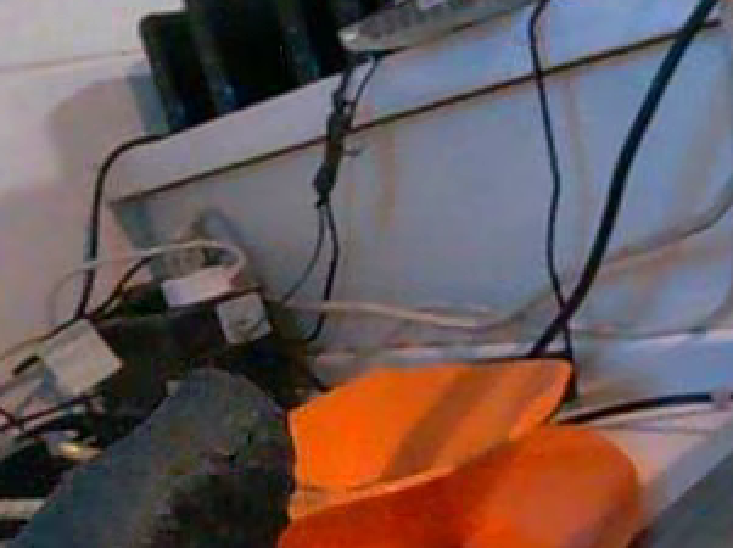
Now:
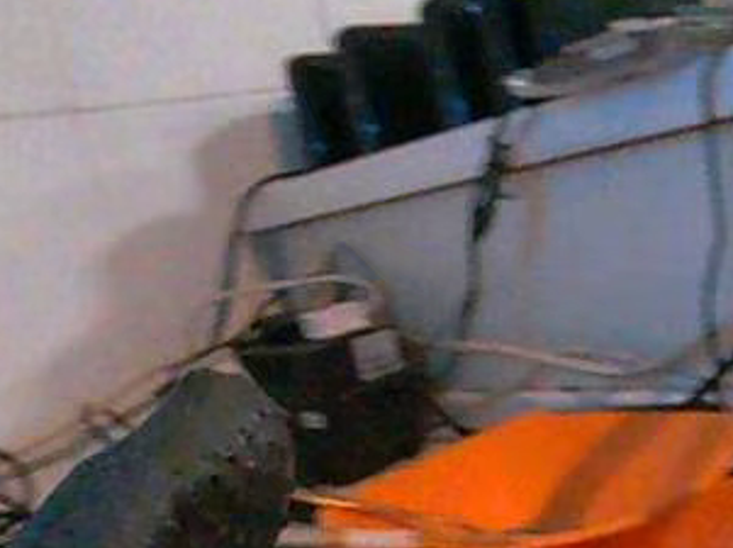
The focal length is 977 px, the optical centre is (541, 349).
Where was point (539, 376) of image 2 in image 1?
[405, 333]
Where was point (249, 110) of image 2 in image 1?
[105, 74]
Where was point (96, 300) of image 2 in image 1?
out of view
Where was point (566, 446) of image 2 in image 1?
[410, 402]
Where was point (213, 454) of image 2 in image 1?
on the gripper
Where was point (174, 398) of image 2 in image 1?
on the gripper
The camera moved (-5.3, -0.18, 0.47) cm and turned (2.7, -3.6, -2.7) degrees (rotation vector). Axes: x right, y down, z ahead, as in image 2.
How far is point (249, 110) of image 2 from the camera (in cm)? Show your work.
Same point in image 1: (105, 74)
Lens distortion: small
Without the rotation = (105, 74) rotated by (-2.7, 3.6, 2.7) degrees = (193, 111)
Disparity in x = 193 - 249 = -56 px
Pixels from centre = 193 - 541 = -348 px
Depth = (focal length * move right - pixels from centre * move ahead) / disparity = (977 * (-5.3) - (-348) * 0.47) / (-56) = (-5178.1 - (-163.56)) / (-56) = -5014.54 / (-56) = 89.5 cm
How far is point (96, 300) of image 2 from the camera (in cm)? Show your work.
Same point in image 1: out of view, so can't triangulate
Depth by eye ~ 81.5 cm
